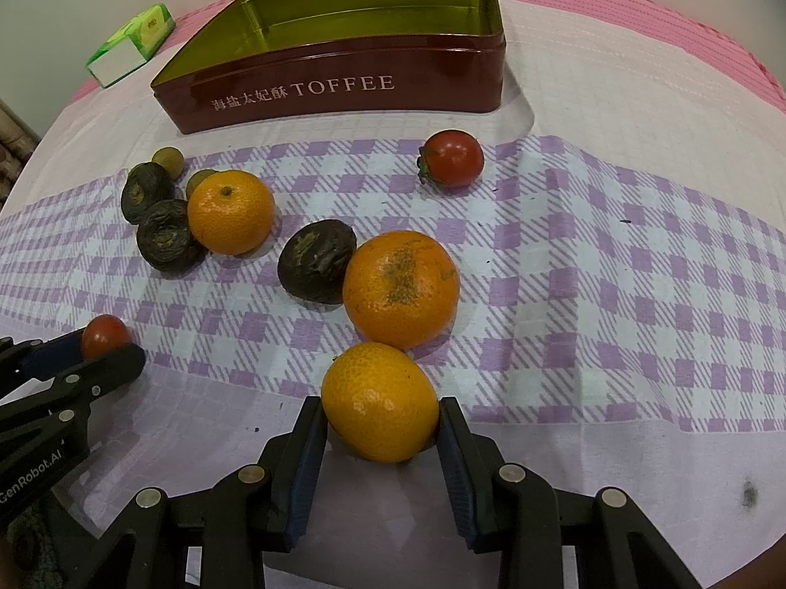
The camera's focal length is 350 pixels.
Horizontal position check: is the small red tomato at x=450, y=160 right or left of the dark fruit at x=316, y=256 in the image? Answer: right
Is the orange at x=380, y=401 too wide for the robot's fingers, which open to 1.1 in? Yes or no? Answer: yes
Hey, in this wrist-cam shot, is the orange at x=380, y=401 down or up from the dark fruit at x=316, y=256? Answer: down
